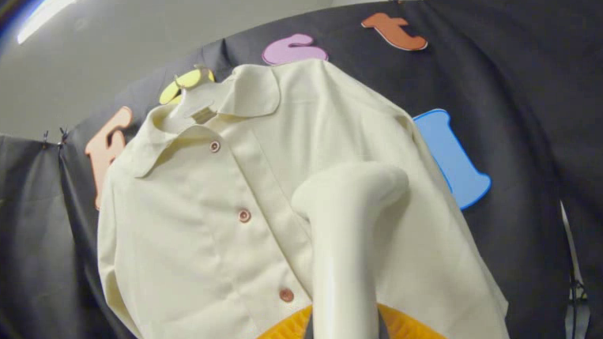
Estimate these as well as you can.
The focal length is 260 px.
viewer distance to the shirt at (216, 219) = 25 centimetres
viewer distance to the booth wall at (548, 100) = 52 centimetres
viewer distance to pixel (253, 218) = 25 centimetres
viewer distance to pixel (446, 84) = 69 centimetres
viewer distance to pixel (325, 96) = 32 centimetres
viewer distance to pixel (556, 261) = 43 centimetres
